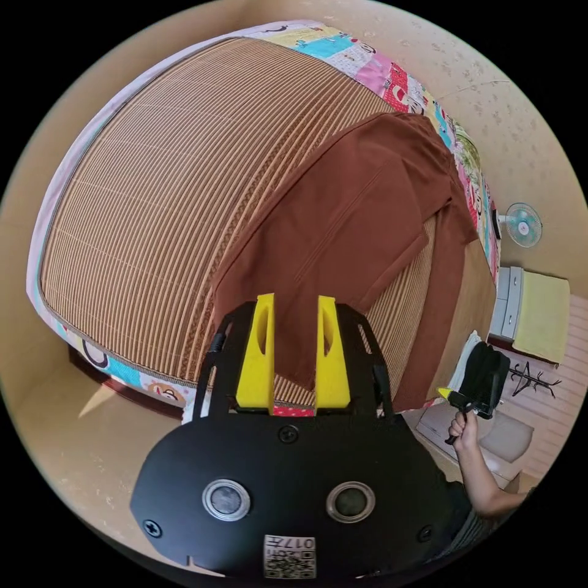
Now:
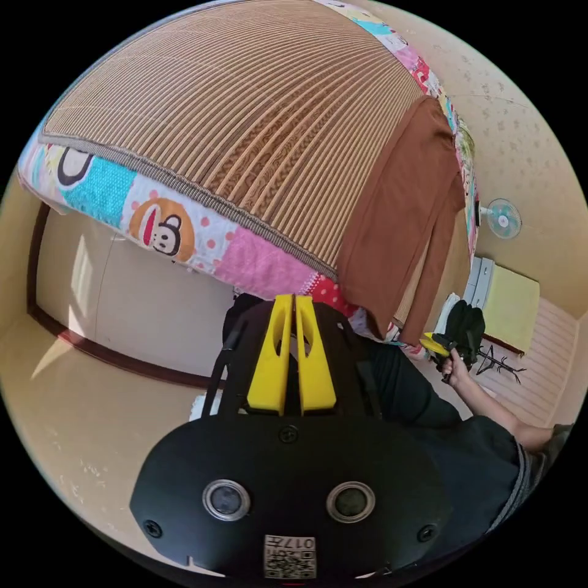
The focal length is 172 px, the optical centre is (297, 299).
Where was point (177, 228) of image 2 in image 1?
[173, 394]
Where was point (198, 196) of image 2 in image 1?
[176, 381]
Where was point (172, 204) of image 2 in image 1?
[165, 385]
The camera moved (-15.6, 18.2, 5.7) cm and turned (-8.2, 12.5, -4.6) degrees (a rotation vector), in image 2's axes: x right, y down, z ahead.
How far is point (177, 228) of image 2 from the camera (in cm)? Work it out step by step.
Same point in image 1: (173, 394)
Lens distortion: too large to triangulate
Estimated depth: about 13.3 cm
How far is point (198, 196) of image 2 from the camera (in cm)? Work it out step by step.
Same point in image 1: (176, 381)
Lens distortion: too large to triangulate
Estimated depth: about 12.8 cm
